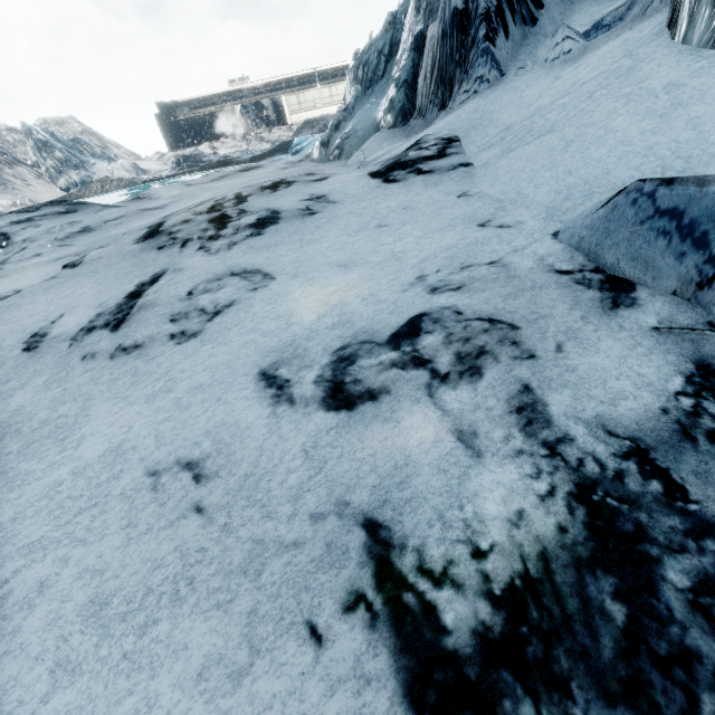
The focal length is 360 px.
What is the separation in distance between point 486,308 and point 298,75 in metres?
49.6

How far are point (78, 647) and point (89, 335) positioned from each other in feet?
9.12

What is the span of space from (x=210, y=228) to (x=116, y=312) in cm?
220

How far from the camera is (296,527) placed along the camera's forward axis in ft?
4.59

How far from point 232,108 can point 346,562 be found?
1906 inches

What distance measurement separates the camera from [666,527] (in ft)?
3.92

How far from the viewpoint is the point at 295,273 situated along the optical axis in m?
3.54

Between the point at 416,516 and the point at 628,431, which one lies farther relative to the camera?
the point at 628,431

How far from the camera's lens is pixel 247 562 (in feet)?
4.40

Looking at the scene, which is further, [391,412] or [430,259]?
[430,259]

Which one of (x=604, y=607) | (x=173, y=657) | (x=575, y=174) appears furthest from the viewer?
(x=575, y=174)

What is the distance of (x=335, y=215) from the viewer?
16.6ft

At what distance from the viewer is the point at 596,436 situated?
1.47 meters

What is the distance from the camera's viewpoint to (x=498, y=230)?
11.0ft

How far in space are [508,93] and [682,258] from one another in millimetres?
6549

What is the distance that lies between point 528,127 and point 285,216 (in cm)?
383

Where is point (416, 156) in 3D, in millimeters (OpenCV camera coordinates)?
(1014, -3469, 6184)

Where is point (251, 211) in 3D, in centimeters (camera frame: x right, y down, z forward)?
(-162, -224, 549)

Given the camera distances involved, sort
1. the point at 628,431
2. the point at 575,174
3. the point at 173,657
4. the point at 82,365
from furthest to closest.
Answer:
the point at 575,174 > the point at 82,365 > the point at 628,431 > the point at 173,657

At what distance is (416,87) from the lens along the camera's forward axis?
33.3 ft

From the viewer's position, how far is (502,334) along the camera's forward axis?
202cm

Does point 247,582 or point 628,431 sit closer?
point 247,582

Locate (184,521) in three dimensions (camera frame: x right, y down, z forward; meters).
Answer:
(-0.74, 0.70, 1.54)
